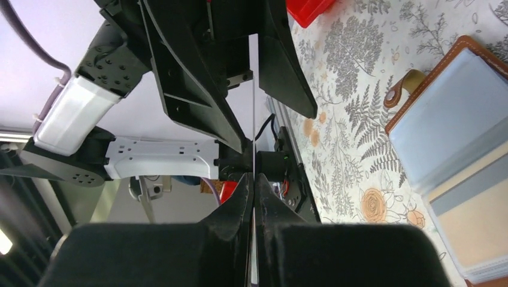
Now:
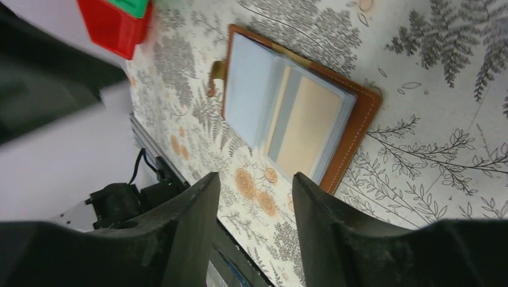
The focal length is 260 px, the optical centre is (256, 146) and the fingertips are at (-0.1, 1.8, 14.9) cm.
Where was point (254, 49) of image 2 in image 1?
[491, 80]
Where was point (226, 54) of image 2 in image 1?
[434, 68]
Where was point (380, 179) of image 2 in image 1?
out of view
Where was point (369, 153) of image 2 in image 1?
out of view
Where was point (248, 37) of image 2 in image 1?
[488, 62]
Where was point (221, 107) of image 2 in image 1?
[390, 120]
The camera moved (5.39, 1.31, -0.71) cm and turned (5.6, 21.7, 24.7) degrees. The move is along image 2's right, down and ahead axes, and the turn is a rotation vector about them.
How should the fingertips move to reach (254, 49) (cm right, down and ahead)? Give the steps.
Same point in image 1: (491, 80)
Lens distortion: small
With the camera's turn undone = (491, 80) rotated by (-5.6, -21.7, -24.7) degrees = (320, 62)
Shift in x = 320 - 254 = 66 px
Pixels from centre = 320 - 256 = 64 px
Depth = (focal length * move right - pixels from centre * move ahead) / shift = (260 * 5.39 - 64 * (-0.71)) / 66 = (1401.4 - (-45.44)) / 66 = 1446.84 / 66 = 21.9 cm
Right of the camera = (x - centre x) * depth / focal length = (254 - 256) * 21.9 / 260 = -0.2 cm
Down from the camera = (y - centre y) * depth / focal length = (49 - 146) * 21.9 / 260 = -8.2 cm
From the fingertips = (right, down, depth) - fingertips = (-0.2, -8.2, 21.9) - (-0.1, 1.8, 14.9) = (-0.1, -10.0, 7.0) cm
If I closed now, would that point be between the fingertips? no
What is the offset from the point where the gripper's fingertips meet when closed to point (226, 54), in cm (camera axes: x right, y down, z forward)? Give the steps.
Same point in image 1: (434, 68)
Lens distortion: small
With the camera's turn undone = (434, 68) rotated by (-5.6, -21.7, -24.7) degrees = (280, 66)
Shift in x = 280 - 226 = 54 px
Pixels from centre = 280 - 256 = 24 px
Depth = (focal length * move right - pixels from centre * move ahead) / shift = (260 * 5.39 - 24 * (-0.71)) / 54 = (1401.4 - (-17.04)) / 54 = 1418.44 / 54 = 26.3 cm
Right of the camera = (x - centre x) * depth / focal length = (226 - 256) * 26.3 / 260 = -3.0 cm
Down from the camera = (y - centre y) * depth / focal length = (54 - 146) * 26.3 / 260 = -9.3 cm
From the fingertips = (right, down, depth) - fingertips = (-3.0, -9.3, 26.3) - (-0.1, 1.8, 14.9) = (-2.9, -11.1, 11.4) cm
If I closed now, would that point be between the fingertips? no
